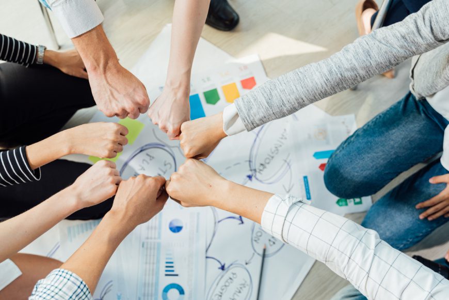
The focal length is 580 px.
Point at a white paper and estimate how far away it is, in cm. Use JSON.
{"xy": [313, 164], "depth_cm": 110.6}
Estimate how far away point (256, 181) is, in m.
1.089
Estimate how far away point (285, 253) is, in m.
1.057
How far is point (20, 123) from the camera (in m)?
1.041
